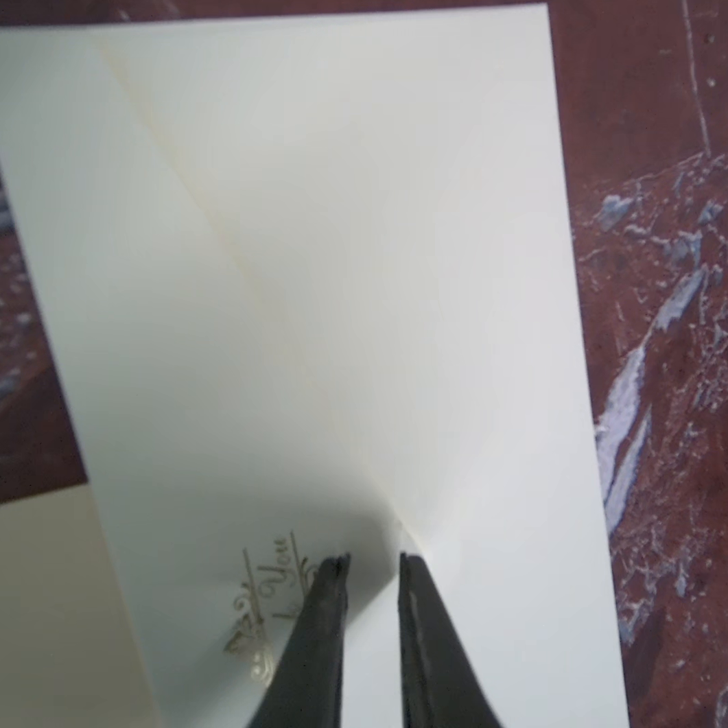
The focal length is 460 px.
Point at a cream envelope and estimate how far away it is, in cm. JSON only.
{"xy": [320, 224], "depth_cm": 9.4}
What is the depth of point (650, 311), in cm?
12.3
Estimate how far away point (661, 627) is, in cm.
13.5
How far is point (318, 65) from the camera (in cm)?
9.1
